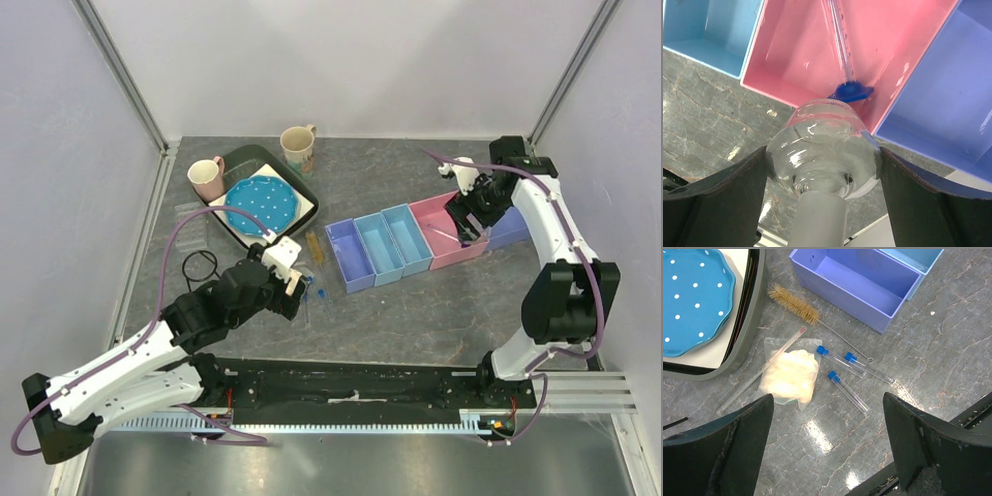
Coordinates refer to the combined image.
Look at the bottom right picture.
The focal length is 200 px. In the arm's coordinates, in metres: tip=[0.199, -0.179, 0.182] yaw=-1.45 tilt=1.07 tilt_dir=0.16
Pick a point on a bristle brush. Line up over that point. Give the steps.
Bristle brush: at (794, 303)
Going straight down, the gripper lands at: (839, 405)
Gap right in the picture ~ -0.069 m
Gap up in the picture ~ 0.164 m
Picture right, in the arm's axes = (cos(yaw), sin(yaw)) = (cos(-1.45), sin(-1.45)) = (0.121, -0.993)
Picture up, in the arm's axes = (-sin(yaw), cos(yaw)) = (0.993, 0.121)
Move = gap right * picture right + gap up * picture up = -0.069 * (0.121, -0.993) + 0.164 * (0.993, 0.121) = (0.155, 0.088) m
Goal = tip + move = (0.199, -0.179) + (0.155, 0.088) = (0.354, -0.091) m
Length of the move = sqrt(0.155**2 + 0.088**2) = 0.178 m
Lined up to begin with (within 0.02 m)? 0.178 >= 0.02, so no
